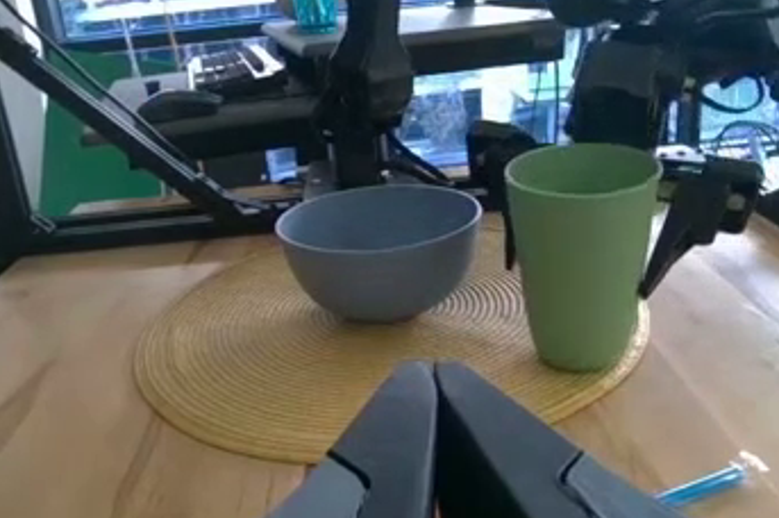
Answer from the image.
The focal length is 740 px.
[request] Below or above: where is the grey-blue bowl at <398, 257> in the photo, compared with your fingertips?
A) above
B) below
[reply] A)
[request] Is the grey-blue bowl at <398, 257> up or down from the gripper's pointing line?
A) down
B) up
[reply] A)
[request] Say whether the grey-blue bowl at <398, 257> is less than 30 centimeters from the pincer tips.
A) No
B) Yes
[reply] A)
